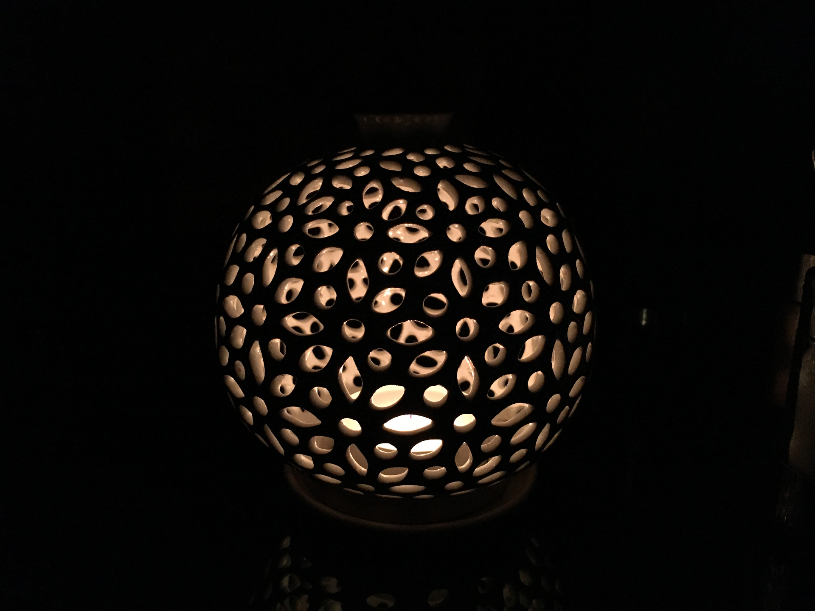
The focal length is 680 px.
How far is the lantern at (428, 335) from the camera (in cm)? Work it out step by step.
Edge pixels: (404, 147), (404, 526)
Physical size ≈ 15.9 cm
Size in the image = 526 - 147 = 379 px
Distance from the camera = focal length · physical size / size in the image = 680 · 15.9 / 379 = 28.5 cm
